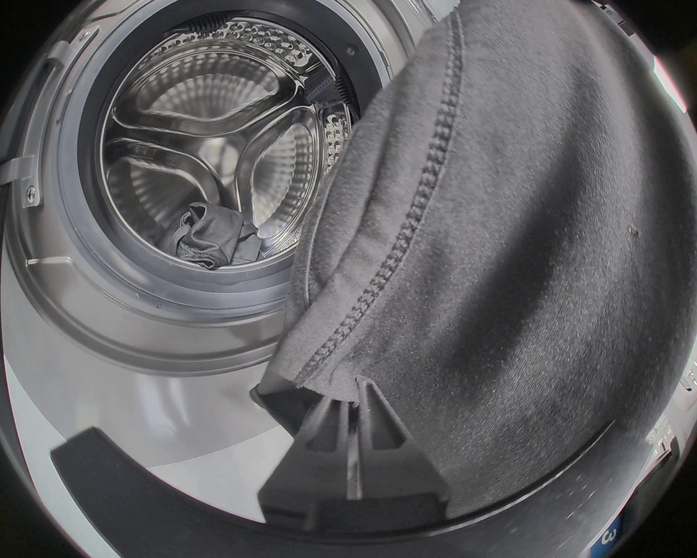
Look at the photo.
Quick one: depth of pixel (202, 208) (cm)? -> 19.0 cm
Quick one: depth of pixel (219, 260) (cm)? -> 20.6 cm
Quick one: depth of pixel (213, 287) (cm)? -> 17.0 cm
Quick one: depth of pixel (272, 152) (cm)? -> 36.5 cm
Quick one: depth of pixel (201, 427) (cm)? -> 17.5 cm
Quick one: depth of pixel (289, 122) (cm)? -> 35.5 cm
